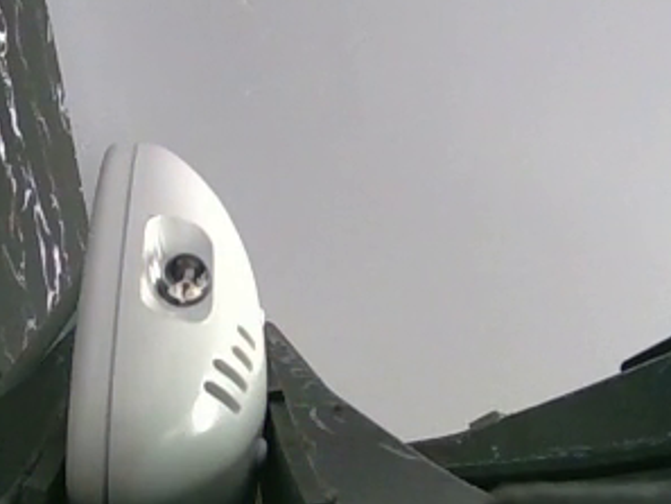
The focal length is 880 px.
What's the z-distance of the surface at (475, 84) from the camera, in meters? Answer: The surface at (475, 84) sits about 0.737 m away.
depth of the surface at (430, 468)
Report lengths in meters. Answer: I'd say 0.087 m.
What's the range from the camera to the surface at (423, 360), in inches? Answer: 32.1 in or so.
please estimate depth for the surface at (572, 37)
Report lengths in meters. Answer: It's 0.728 m away.
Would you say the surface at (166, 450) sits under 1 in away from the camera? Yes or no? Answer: no
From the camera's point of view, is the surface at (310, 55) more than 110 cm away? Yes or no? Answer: no
